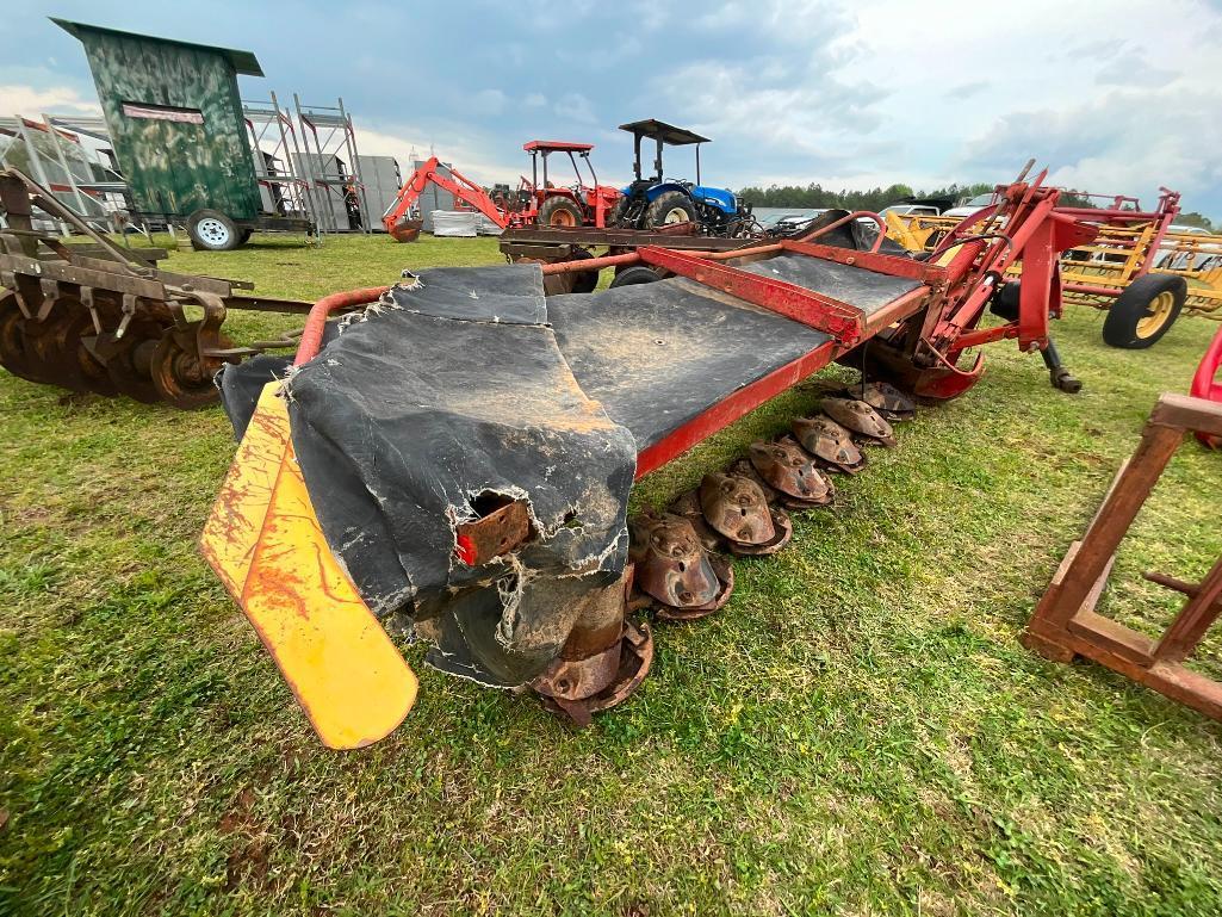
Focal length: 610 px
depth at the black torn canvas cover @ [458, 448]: 46.9 inches
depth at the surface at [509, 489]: 45.7 inches
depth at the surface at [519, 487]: 46.2 inches
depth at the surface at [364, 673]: 43.4 inches
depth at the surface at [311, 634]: 43.5 inches
